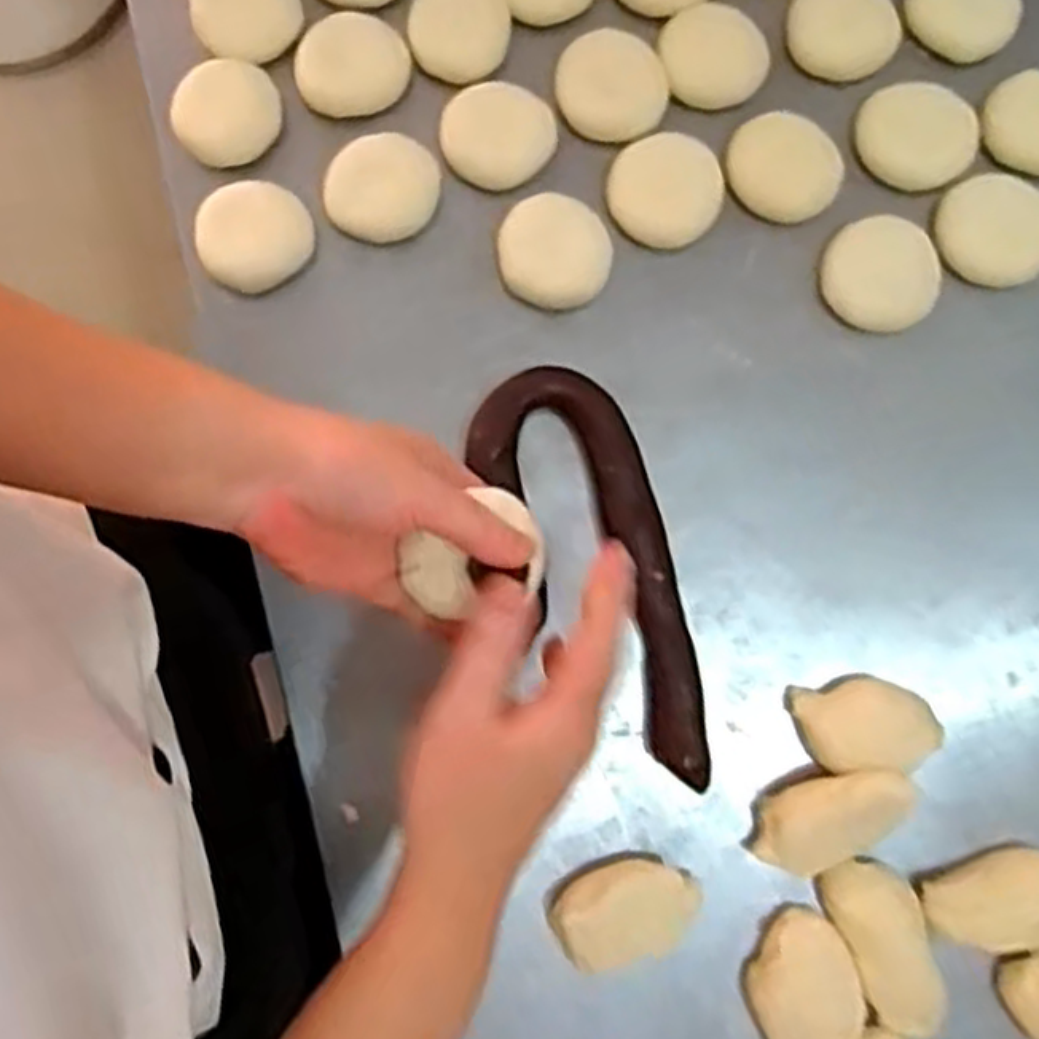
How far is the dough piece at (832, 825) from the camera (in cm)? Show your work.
Endpoints: (750, 851), (911, 781)
Real size: about 8.8 cm
Size in the image = sqrt((911 - 750)^2 + (851 - 781)^2) = 176 px
Focal length: about 1060 px
Distance = focal length * real size / size in the image = 1060 * 8.8 / 176 = 53.0 cm
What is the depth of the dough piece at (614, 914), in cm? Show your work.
Endpoints: (546, 914), (697, 914)
Real size: about 7.6 cm
Size in the image = 697 - 546 = 151 px
Distance = focal length * real size / size in the image = 1060 * 7.6 / 151 = 53.4 cm
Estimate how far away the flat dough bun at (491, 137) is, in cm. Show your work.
Endpoints: (438, 136), (559, 136)
Real size: about 7.0 cm
Size in the image = 559 - 438 = 121 px
Distance = focal length * real size / size in the image = 1060 * 7.0 / 121 = 61.3 cm
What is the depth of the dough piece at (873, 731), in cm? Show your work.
Endpoints: (794, 724), (940, 724)
Real size: about 7.7 cm
Size in the image = 940 - 794 = 146 px
Distance = focal length * real size / size in the image = 1060 * 7.7 / 146 = 55.9 cm
